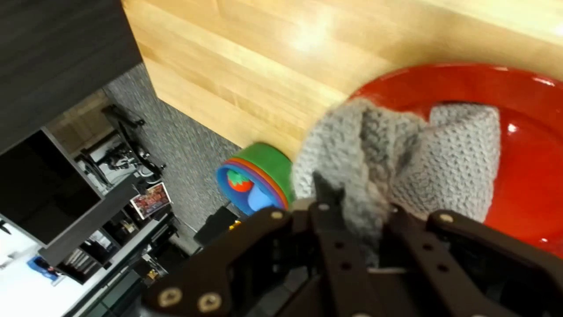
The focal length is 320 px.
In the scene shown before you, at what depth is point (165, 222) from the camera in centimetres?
582.7

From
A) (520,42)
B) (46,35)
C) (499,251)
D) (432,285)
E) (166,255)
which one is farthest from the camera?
(166,255)

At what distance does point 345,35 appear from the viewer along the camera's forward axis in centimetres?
28.4

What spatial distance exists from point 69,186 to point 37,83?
4131 millimetres

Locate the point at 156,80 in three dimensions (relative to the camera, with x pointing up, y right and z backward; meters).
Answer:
(0.136, -0.216, -0.559)

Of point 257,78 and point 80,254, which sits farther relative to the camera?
point 80,254

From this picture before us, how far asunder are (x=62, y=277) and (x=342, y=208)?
5833 mm

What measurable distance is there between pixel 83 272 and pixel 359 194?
5.78 m

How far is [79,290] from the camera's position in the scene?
505.2 centimetres

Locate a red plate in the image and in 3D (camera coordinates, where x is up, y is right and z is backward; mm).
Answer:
(532, 154), at (3, 191, -246)

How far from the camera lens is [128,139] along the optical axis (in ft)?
14.36

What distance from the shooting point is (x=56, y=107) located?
2.249 ft

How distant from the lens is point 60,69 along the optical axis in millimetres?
663

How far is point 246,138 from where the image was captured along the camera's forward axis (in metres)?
0.51

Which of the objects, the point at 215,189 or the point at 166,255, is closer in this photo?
the point at 215,189

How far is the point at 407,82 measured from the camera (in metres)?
0.25

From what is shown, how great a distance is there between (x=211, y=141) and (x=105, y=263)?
3438 millimetres

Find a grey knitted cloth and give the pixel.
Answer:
(453, 163)

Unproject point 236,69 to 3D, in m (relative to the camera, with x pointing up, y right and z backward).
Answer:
(0.113, -0.057, -0.407)
